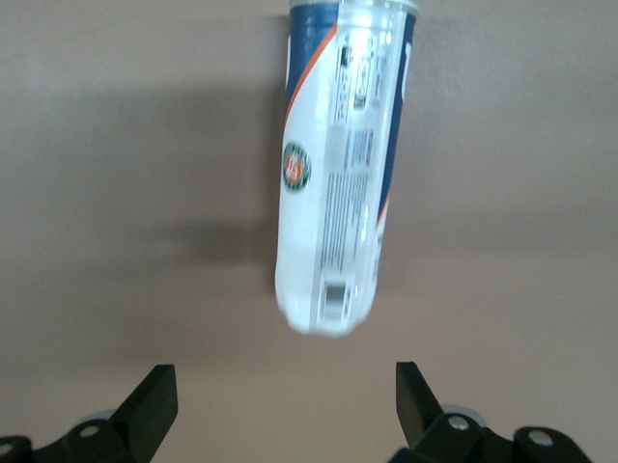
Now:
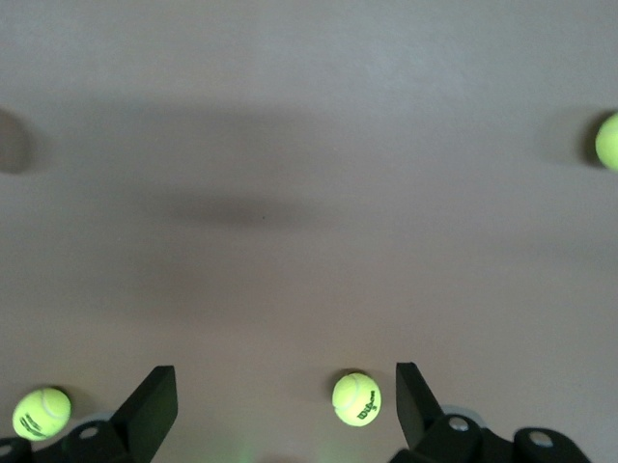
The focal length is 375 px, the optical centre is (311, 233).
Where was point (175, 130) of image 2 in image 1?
[167, 269]
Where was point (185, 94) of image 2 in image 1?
[174, 223]
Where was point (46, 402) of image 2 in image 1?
out of view
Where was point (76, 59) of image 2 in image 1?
[24, 198]
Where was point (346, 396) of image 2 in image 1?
out of view
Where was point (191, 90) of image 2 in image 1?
[181, 218]
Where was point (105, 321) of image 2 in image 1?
out of view
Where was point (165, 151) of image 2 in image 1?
[158, 295]
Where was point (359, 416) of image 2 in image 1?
out of view
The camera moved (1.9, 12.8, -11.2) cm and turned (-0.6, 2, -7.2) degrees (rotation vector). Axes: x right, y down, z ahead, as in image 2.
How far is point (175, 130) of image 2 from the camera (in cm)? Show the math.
In image 1: (167, 269)
Lens distortion: small
Without the rotation = (167, 269) rotated by (0.6, -2, 7.2) degrees = (149, 246)
Shift in y = 246 - 130 = 116 px
Pixels from centre = 246 - 233 = 13 px
Depth = (focal length * move down - pixels from centre * move ahead) / shift = (375 * 12.8 - 13 * (-11.2)) / 116 = (4800 - (-145.6)) / 116 = 4945.6 / 116 = 42.6 cm
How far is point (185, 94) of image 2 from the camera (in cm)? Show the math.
In image 1: (174, 223)
Lens distortion: small
Without the rotation = (174, 223) rotated by (0.6, -2, 7.2) degrees = (162, 201)
Shift in y = 201 - 94 = 107 px
Pixels from centre = 201 - 233 = -32 px
Depth = (focal length * move down - pixels from centre * move ahead) / shift = (375 * 12.8 - (-32) * (-11.2)) / 107 = (4800 - 358.4) / 107 = 4441.6 / 107 = 41.5 cm
